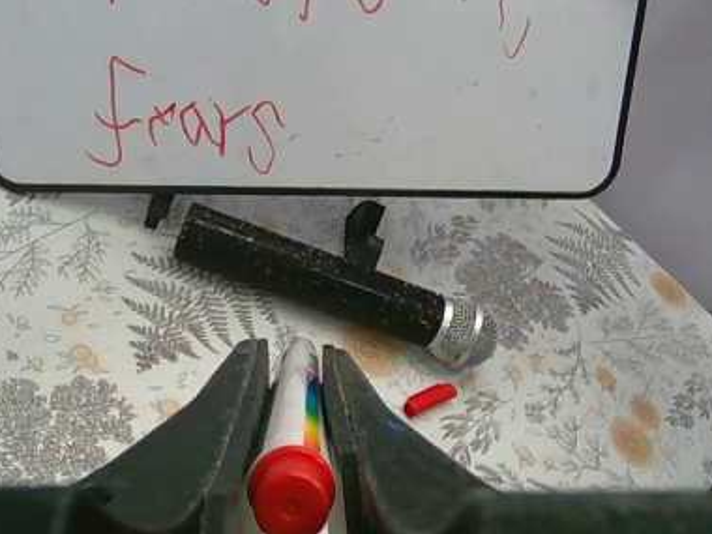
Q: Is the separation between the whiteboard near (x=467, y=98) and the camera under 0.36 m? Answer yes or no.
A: No
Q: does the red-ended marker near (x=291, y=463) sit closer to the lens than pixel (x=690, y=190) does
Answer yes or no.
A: Yes
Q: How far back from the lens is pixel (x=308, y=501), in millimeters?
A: About 85 mm
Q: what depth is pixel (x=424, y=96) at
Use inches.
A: About 19 in
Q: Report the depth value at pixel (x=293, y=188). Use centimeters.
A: About 49 cm
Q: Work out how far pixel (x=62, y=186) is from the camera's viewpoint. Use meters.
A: About 0.46 m
